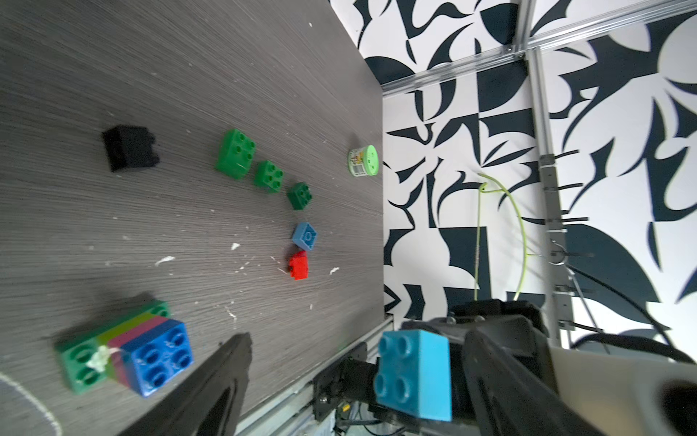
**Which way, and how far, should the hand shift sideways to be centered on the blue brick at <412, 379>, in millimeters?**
25 mm to the right

